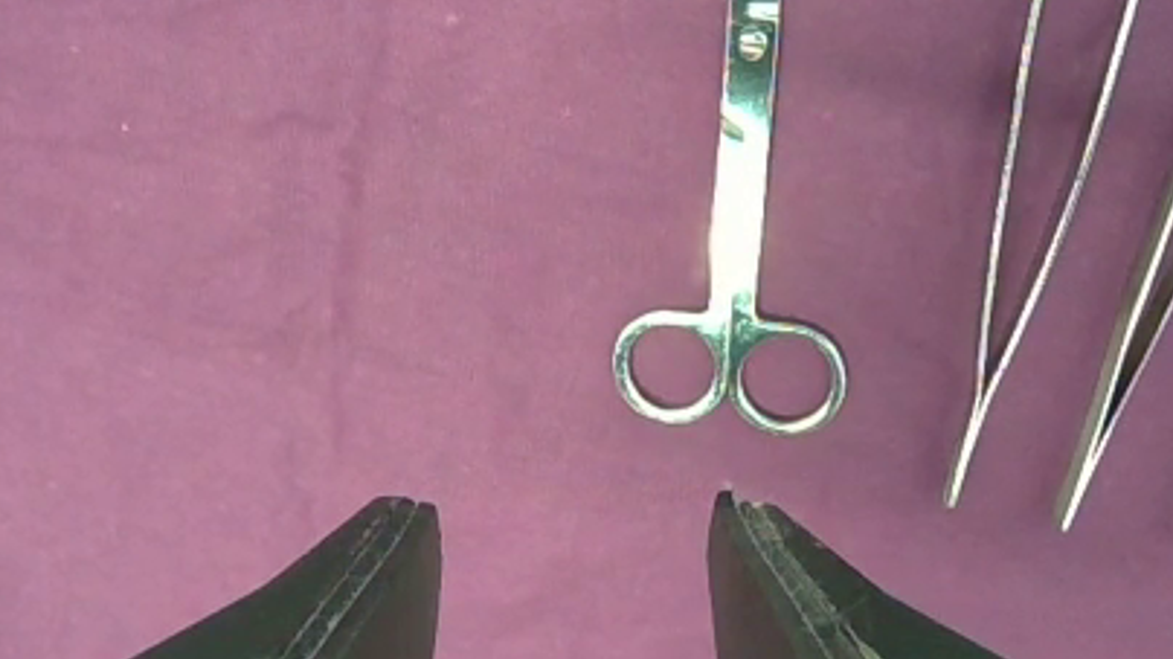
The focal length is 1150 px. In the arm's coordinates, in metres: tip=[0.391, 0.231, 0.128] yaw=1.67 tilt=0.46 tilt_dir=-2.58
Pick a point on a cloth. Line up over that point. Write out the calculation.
Cloth: pixel (184, 76)
Spot straight below the gripper: (676, 224)
Error right in the image ≈ -0.113 m
Error up in the image ≈ 0.026 m
Image right, in the arm's axes = (cos(yaw), sin(yaw)) = (cos(1.67), sin(1.67)) = (-0.099, 0.995)
Image up, in the arm's axes = (-sin(yaw), cos(yaw)) = (-0.995, -0.099)
Move = error right × image right + error up × image up = -0.113 × (-0.099, 0.995) + 0.026 × (-0.995, -0.099) = (-0.015, -0.115) m
Goal = tip + move = (0.391, 0.231) + (-0.015, -0.115) = (0.376, 0.116) m
Distance to move = √((-0.015)² + (-0.115)²) = 0.116 m
Lined up already (within 0.02 m)? 0.116 ≥ 0.02, so no
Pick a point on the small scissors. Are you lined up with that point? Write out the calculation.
Small scissors: pixel (727, 323)
Spot straight below the gripper: (676, 224)
Error right in the image ≈ 0.013 m
Error up in the image ≈ -0.022 m
Image right, in the arm's axes = (cos(yaw), sin(yaw)) = (cos(1.67), sin(1.67)) = (-0.099, 0.995)
Image up, in the arm's axes = (-sin(yaw), cos(yaw)) = (-0.995, -0.099)
Move = error right × image right + error up × image up = 0.013 × (-0.099, 0.995) + (-0.022) × (-0.995, -0.099) = (0.021, 0.015) m
Goal = tip + move = (0.391, 0.231) + (0.021, 0.015) = (0.412, 0.246) m
Distance to move = √(0.021² + 0.015²) = 0.026 m
Lined up (within 0.02 m)? 0.026 ≥ 0.02, so no
